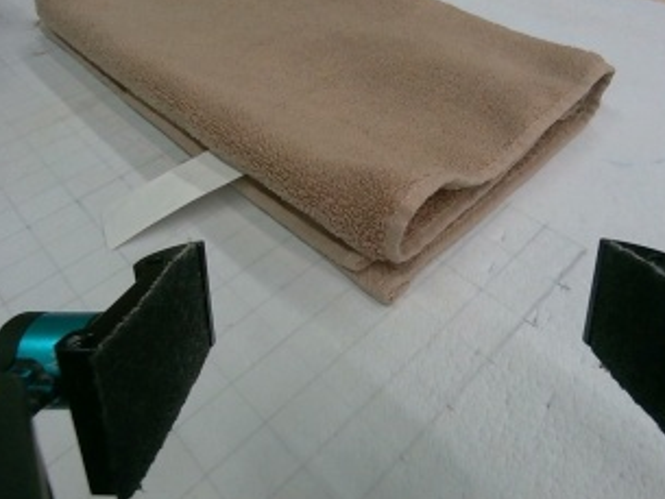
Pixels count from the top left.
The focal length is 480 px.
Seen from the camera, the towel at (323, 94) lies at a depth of 24.7 centimeters.
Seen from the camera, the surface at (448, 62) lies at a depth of 24.3 centimeters.
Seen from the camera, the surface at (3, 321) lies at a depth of 19.4 centimeters.
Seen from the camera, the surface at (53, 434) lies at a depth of 16.1 centimeters.
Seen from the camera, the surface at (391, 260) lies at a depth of 17.8 centimeters.
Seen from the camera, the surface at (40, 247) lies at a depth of 21.9 centimeters.
